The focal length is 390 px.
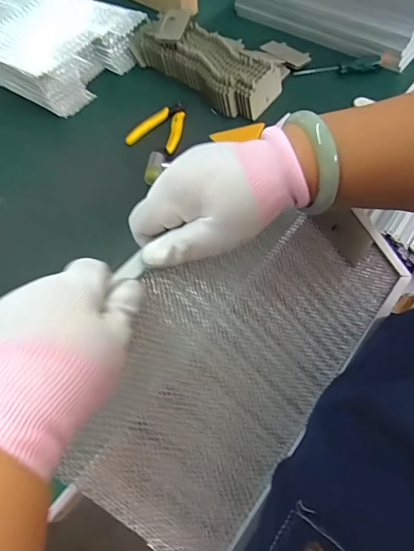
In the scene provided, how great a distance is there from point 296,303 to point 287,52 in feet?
1.751

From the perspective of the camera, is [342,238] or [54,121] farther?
[54,121]

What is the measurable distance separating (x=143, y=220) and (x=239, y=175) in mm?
72

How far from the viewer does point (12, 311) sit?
21.3cm

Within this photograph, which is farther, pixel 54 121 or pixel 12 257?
pixel 54 121

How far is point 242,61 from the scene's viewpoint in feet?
2.029

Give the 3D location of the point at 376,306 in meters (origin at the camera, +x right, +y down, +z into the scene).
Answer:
(0.167, 0.031, 0.378)

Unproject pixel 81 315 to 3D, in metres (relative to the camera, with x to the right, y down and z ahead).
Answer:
(-0.068, 0.023, 0.216)

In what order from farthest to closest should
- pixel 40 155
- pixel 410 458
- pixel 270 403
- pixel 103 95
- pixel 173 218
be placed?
1. pixel 103 95
2. pixel 40 155
3. pixel 270 403
4. pixel 173 218
5. pixel 410 458

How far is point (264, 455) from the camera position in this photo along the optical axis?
31.1 centimetres

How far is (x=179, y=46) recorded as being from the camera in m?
0.657

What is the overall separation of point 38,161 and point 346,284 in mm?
493

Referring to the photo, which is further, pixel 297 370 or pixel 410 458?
pixel 297 370

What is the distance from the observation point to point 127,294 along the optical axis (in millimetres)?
254

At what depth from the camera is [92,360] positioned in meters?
0.204

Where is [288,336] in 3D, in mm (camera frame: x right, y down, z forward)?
(71, 54, 335)

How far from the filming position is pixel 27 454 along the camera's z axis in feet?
0.536

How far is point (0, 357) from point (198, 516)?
19.4 centimetres

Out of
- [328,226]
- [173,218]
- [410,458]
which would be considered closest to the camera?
[410,458]

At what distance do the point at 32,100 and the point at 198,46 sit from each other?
291 mm

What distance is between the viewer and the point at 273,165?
0.265 metres

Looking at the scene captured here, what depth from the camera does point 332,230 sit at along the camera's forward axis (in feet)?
1.207

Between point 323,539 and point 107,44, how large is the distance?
2.455ft
